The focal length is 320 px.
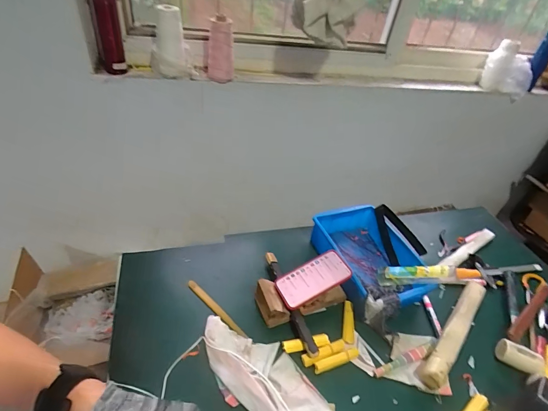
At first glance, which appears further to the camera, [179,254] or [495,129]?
[495,129]

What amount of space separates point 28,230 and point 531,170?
7.163 ft

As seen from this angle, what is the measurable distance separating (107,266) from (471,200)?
176.9cm

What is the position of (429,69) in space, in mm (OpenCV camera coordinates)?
(613, -538, 1258)

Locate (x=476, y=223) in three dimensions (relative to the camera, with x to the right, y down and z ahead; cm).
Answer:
(65.5, 6.0, 103.1)

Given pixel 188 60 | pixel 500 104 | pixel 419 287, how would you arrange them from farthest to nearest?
pixel 500 104
pixel 188 60
pixel 419 287

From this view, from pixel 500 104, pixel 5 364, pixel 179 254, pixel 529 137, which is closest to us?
pixel 5 364

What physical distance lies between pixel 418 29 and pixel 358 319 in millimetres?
1168

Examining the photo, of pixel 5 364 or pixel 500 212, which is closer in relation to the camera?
pixel 5 364

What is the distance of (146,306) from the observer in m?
0.70

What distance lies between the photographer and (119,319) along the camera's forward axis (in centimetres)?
69.1

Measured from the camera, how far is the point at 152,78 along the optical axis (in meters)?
0.92

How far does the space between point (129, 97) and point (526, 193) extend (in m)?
1.82

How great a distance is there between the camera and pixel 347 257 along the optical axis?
0.85 meters

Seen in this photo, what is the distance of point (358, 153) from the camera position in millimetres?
1544

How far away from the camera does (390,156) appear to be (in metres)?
1.55

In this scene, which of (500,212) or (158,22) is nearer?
(158,22)

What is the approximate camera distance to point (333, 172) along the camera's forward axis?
5.408ft

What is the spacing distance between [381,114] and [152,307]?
1.11m

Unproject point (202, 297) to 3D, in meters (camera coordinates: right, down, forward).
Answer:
(-0.159, 0.204, 0.704)

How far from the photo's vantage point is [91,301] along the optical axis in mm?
1158

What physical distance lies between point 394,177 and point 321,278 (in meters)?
1.12

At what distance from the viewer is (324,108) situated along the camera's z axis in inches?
49.86
